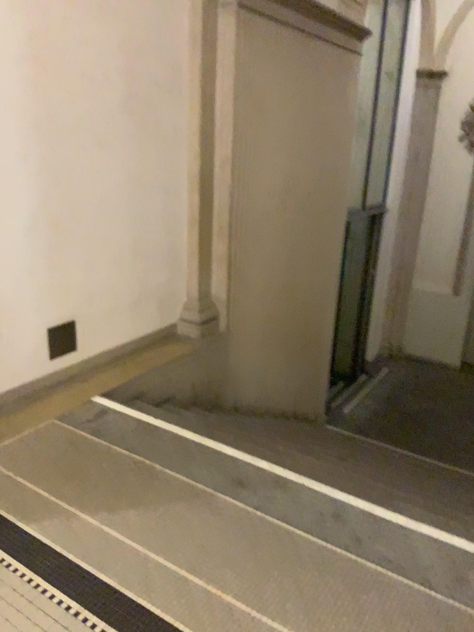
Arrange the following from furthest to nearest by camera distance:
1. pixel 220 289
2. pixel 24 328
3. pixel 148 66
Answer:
1. pixel 220 289
2. pixel 148 66
3. pixel 24 328

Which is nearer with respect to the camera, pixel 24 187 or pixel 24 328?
pixel 24 187

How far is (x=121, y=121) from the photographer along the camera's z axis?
3305 millimetres

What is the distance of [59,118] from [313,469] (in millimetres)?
2385

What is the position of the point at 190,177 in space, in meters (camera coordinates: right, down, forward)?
(-0.36, -1.02, 3.94)

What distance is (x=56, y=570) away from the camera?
6.25 ft

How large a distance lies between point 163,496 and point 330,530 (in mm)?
732

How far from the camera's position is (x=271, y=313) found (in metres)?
4.93

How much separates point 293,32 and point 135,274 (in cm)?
238

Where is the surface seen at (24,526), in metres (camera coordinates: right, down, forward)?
(-0.85, 0.84, 2.11)

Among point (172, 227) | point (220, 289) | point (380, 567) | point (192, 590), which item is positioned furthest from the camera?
point (220, 289)

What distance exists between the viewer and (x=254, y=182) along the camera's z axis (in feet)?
14.0

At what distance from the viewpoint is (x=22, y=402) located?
3102mm

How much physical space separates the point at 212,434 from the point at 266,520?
836 millimetres

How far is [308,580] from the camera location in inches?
75.2

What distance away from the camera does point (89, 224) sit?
129 inches

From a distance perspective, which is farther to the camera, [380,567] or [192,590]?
[380,567]

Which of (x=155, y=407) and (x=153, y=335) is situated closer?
(x=155, y=407)

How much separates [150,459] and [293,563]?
2.95ft

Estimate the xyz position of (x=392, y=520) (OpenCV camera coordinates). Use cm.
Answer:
(65, 87, 222)

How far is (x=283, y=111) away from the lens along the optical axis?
14.5 feet

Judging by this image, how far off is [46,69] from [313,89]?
2.74 metres

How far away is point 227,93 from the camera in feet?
12.4
